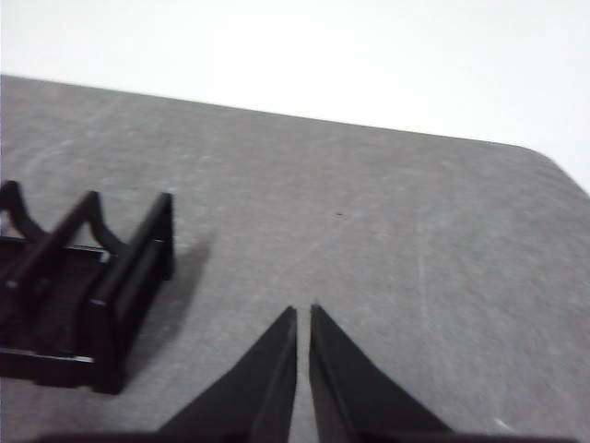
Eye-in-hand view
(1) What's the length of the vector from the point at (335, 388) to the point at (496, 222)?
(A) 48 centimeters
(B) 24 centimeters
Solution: A
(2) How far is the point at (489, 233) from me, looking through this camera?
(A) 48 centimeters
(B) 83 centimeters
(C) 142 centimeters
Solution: A
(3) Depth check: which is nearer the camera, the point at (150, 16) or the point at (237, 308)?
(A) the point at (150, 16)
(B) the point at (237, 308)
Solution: B
